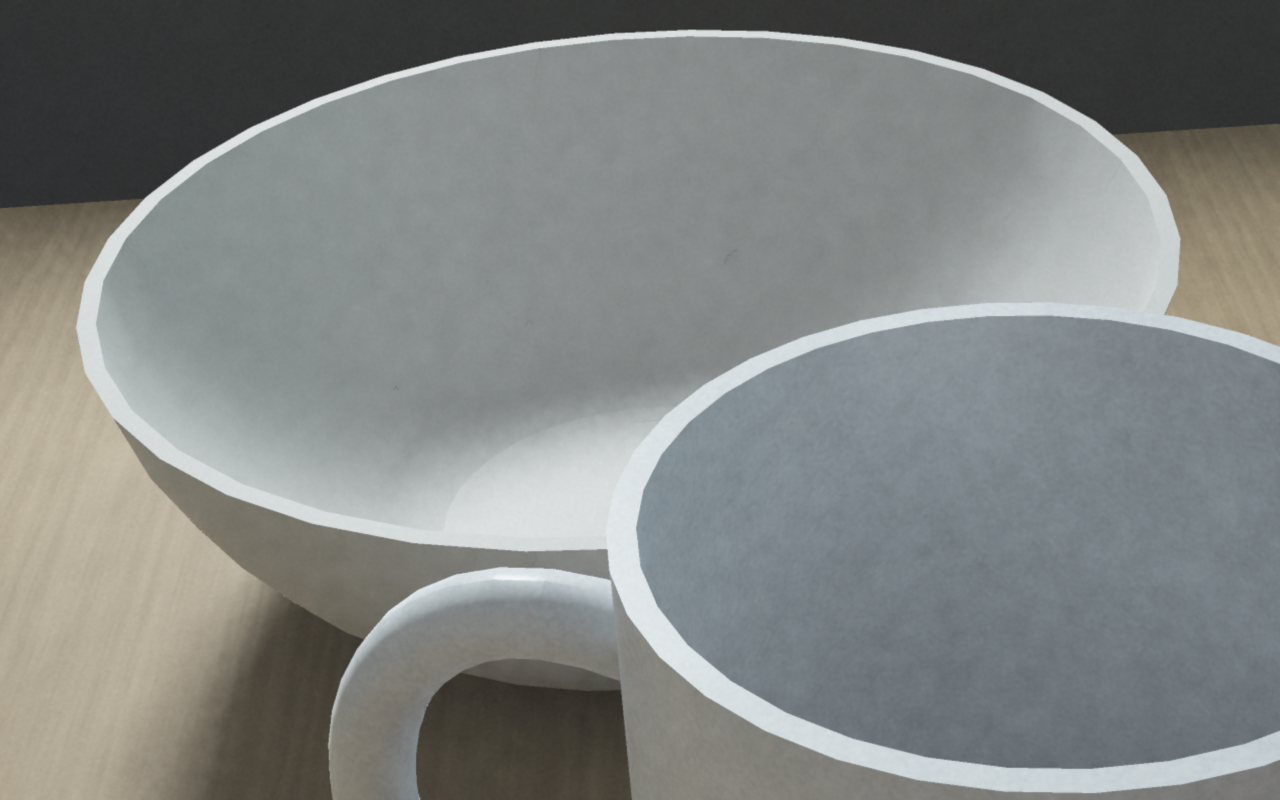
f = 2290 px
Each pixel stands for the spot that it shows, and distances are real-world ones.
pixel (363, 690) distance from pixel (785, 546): 5.2 centimetres
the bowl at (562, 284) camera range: 44.0 centimetres
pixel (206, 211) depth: 40.3 centimetres
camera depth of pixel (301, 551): 31.2 centimetres
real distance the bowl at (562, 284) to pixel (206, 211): 7.3 centimetres
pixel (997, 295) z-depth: 40.6 centimetres
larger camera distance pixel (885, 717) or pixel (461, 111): pixel (461, 111)
